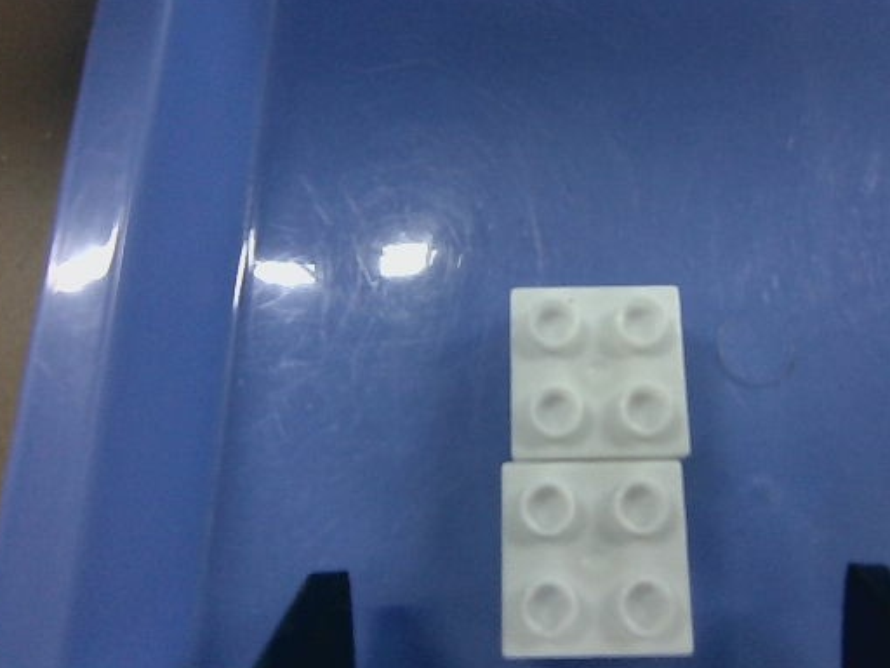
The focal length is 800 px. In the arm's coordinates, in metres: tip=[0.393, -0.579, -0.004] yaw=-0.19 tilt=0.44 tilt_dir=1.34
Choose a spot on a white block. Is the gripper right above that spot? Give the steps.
White block: at (593, 529)
Going straight down, the gripper lands at: (594, 592)
Gap right in the image ≈ -0.002 m
Gap up in the image ≈ 0.010 m
Image right, in the arm's axes = (cos(yaw), sin(yaw)) = (cos(-0.19), sin(-0.19)) = (0.982, -0.189)
Image up, in the arm's axes = (-sin(yaw), cos(yaw)) = (0.189, 0.982)
Move = gap right × image right + gap up × image up = -0.002 × (0.982, -0.189) + 0.010 × (0.189, 0.982) = (0.000, 0.010) m
New position = tip + move = (0.393, -0.579) + (0.000, 0.010) = (0.393, -0.569) m
Length of the move = √(0.000² + 0.010²) = 0.010 m
Lined up (within 0.02 m)? 0.010 < 0.02, so yes
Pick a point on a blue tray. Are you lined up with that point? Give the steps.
Blue tray: at (378, 112)
Going straight down, the gripper lands at: (594, 592)
Gap right in the image ≈ -0.047 m
Gap up in the image ≈ 0.103 m
Image right, in the arm's axes = (cos(yaw), sin(yaw)) = (cos(-0.19), sin(-0.19)) = (0.982, -0.189)
Image up, in the arm's axes = (-sin(yaw), cos(yaw)) = (0.189, 0.982)
Move = gap right × image right + gap up × image up = -0.047 × (0.982, -0.189) + 0.103 × (0.189, 0.982) = (-0.027, 0.110) m
New position = tip + move = (0.393, -0.579) + (-0.027, 0.110) = (0.366, -0.469) m
Length of the move = √((-0.027)² + 0.110²) = 0.113 m
Lined up (within 0.02 m)? 0.113 ≥ 0.02, so no
